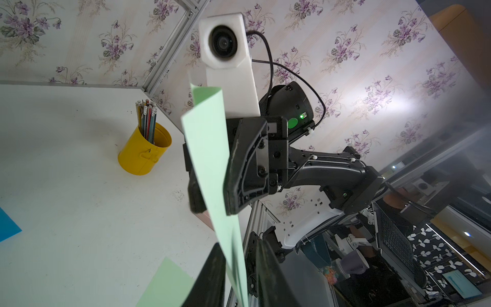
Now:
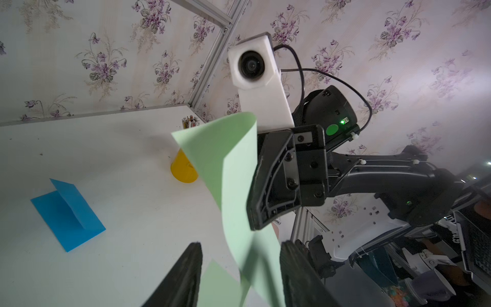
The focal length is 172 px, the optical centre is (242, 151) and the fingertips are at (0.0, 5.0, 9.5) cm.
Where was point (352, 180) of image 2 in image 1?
[305, 172]
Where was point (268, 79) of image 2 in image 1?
[239, 61]
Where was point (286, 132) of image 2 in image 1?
[261, 119]
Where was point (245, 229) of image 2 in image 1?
[222, 213]
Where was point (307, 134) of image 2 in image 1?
[272, 125]
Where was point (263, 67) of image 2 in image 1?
[236, 47]
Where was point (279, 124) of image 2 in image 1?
[246, 112]
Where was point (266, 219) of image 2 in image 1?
[240, 204]
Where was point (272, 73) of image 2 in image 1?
[245, 55]
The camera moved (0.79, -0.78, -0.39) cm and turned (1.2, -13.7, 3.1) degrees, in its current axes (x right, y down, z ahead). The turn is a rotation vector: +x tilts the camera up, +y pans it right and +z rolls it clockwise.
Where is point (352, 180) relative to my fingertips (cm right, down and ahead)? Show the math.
In image 1: (305, 172)
Lens distortion: small
With the camera's turn undone = (305, 172) rotated by (-1.2, 13.7, -3.1) degrees = (359, 174)
Parallax in x = 359 - 352 = 7 px, too small to triangulate
Estimated depth ~ 28.4 cm
Right of the camera ~ 18.1 cm
Down from the camera ~ 4.5 cm
Offset = (right, down, depth) - fingertips = (18.1, 4.5, 28.4) - (0.0, 5.0, 9.5) = (18.1, -0.5, 18.9) cm
Between the fingers? no
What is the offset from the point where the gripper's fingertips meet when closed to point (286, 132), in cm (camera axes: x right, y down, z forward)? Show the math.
In image 1: (261, 119)
Lens distortion: small, but non-square pixels can throw off triangulation
Estimated depth ~ 14.0 cm
Right of the camera = (x - centre x) * depth / focal length = (286 - 242) * 14.0 / 172 = 3.6 cm
Down from the camera = (y - centre y) * depth / focal length = (132 - 151) * 14.0 / 172 = -1.5 cm
Offset = (right, down, depth) - fingertips = (3.6, -1.5, 14.0) - (0.0, 5.0, 9.5) = (3.6, -6.5, 4.5) cm
Between the fingers? no
